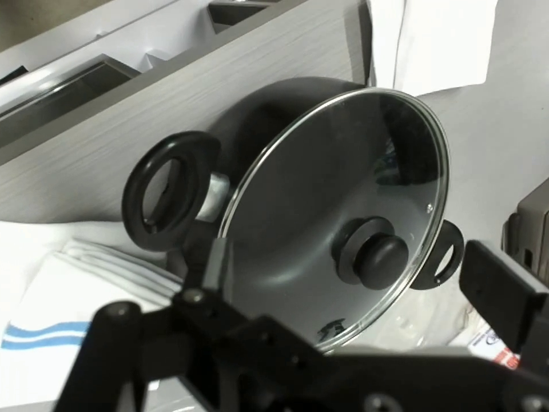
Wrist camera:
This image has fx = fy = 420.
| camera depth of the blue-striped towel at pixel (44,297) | 32.7 cm |
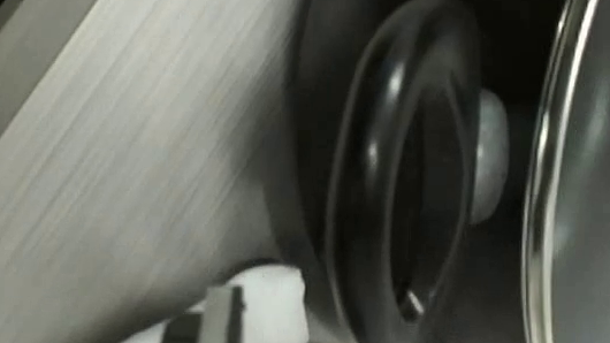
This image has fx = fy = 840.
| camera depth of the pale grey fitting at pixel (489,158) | 22.7 cm |
